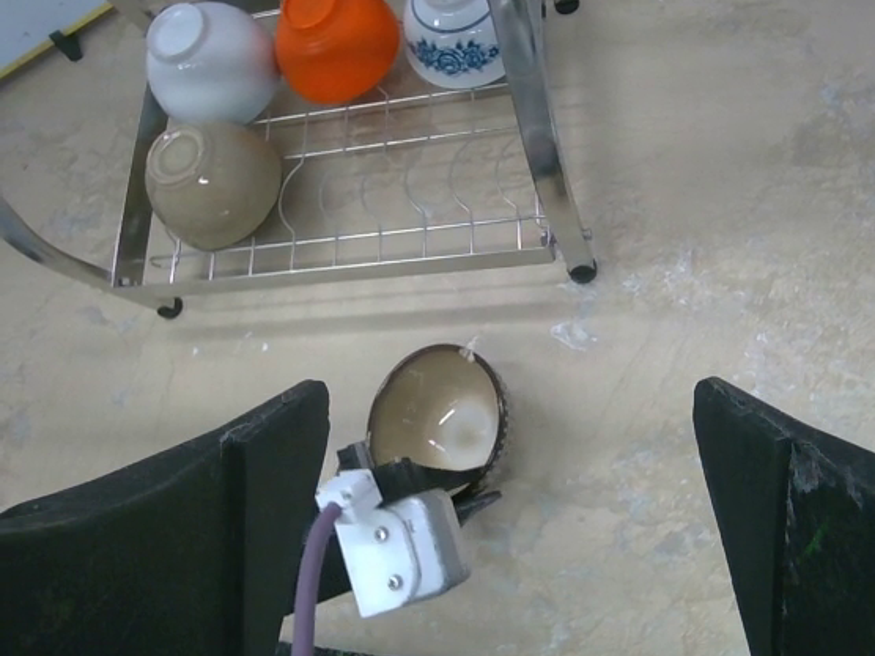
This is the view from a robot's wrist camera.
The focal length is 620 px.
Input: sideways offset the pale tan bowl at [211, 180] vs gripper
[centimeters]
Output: Left: 23.5 cm.
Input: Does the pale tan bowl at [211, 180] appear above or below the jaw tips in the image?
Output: Above.
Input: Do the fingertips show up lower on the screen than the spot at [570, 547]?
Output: No.
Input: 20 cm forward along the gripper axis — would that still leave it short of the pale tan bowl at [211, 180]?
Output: Yes.
